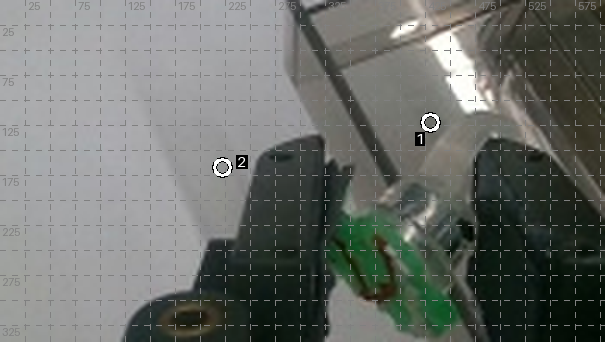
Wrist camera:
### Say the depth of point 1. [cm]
21.2

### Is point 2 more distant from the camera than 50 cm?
no

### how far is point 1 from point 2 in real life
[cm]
6.0

